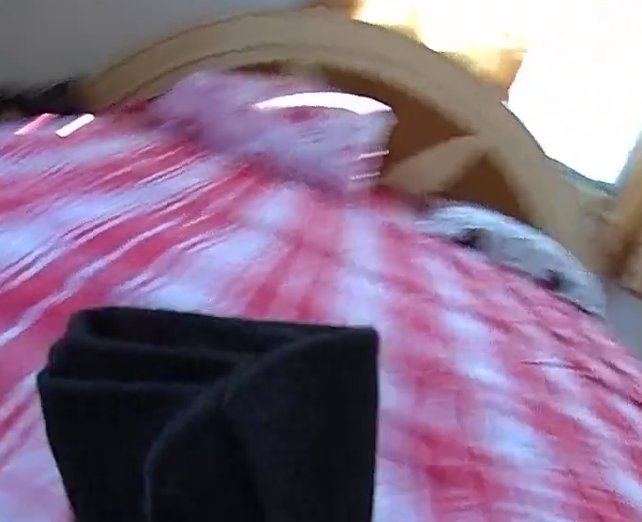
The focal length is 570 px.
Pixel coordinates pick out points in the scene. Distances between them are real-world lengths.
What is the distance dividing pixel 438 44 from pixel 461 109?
0.24m

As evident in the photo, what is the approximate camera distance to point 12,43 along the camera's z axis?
172.7cm

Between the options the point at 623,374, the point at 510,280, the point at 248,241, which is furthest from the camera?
the point at 510,280

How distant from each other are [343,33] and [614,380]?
4.345ft

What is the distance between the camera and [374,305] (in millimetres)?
720

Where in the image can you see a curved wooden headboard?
[408,56]

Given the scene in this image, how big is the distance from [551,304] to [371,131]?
2.083 feet

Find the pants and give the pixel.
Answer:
(215, 418)

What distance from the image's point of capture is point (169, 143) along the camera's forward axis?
1.24 m

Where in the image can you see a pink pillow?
(279,128)

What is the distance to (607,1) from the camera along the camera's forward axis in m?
1.75

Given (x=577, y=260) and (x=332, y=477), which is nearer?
(x=332, y=477)

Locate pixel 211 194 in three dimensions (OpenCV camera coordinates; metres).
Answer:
(-0.178, -0.114, 0.929)

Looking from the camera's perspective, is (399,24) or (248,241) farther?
(399,24)

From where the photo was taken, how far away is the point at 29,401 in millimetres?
279

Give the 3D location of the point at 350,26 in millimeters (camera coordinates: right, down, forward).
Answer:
(99, -773, 1743)

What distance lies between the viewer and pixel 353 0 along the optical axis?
1742mm

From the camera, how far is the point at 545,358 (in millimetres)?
850

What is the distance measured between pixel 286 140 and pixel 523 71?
3.312 ft

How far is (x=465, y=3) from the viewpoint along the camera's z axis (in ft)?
5.75
